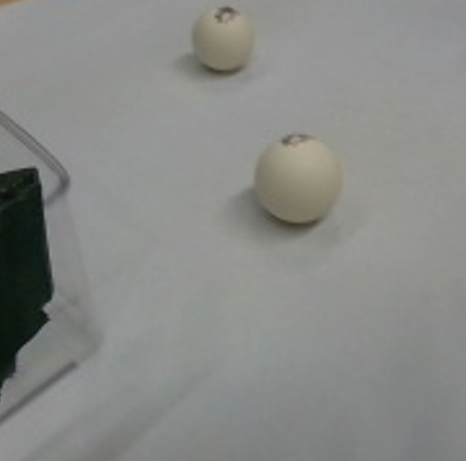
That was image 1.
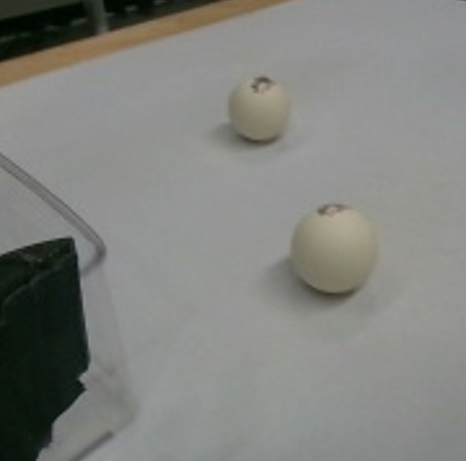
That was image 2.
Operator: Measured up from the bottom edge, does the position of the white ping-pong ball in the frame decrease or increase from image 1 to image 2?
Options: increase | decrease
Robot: decrease
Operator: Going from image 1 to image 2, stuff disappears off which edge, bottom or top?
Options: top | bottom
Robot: bottom
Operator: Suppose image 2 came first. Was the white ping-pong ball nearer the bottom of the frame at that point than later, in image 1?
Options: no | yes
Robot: yes
